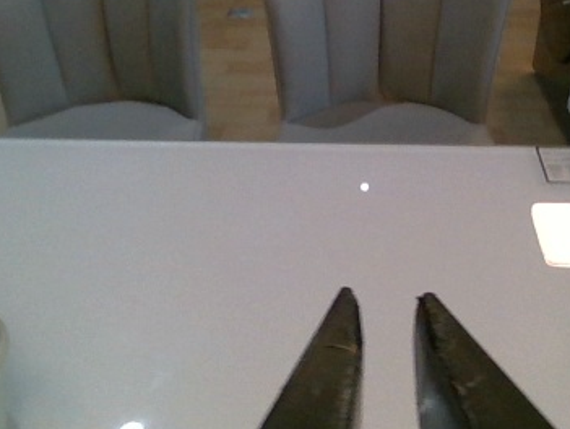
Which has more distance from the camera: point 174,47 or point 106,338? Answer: Point 174,47, I'd say.
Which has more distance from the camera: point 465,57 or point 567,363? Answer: Point 465,57, I'd say.
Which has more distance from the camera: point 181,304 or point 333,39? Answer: Point 333,39, I'd say.
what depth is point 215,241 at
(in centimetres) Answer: Somewhere near 66.8 centimetres.
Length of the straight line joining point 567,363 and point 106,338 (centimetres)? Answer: Roughly 38.3 centimetres in a straight line.
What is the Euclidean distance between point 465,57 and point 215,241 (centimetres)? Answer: Approximately 79.1 centimetres.
